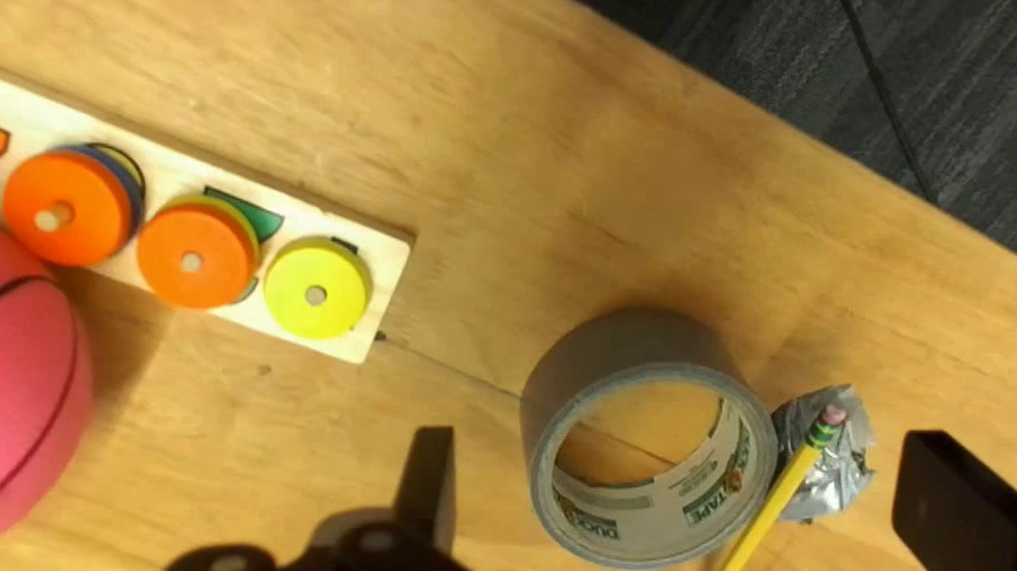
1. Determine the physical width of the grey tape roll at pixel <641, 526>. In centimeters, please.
Approximately 9.0 cm.
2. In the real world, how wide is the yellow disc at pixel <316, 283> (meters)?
Approximately 0.036 m.
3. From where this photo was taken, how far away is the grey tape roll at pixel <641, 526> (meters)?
Approximately 0.341 m.
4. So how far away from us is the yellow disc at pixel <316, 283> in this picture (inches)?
Approximately 11.5 in.
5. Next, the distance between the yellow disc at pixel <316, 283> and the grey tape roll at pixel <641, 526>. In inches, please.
Approximately 6.4 in.
